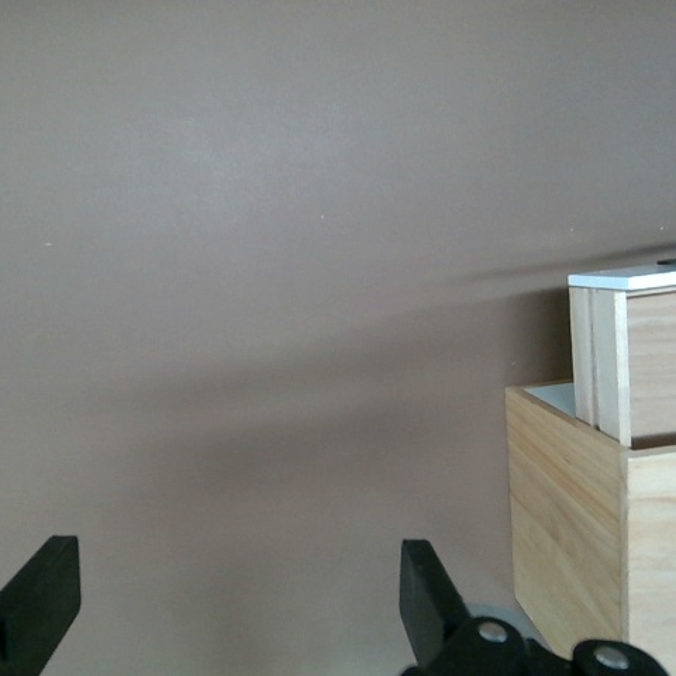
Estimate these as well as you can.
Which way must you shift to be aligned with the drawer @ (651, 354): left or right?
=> right
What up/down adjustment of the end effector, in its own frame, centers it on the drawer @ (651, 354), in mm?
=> 28mm up
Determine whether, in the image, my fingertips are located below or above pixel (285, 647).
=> above
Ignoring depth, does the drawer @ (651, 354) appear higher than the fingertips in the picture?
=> yes
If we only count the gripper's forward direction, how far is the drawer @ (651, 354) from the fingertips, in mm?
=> 292mm
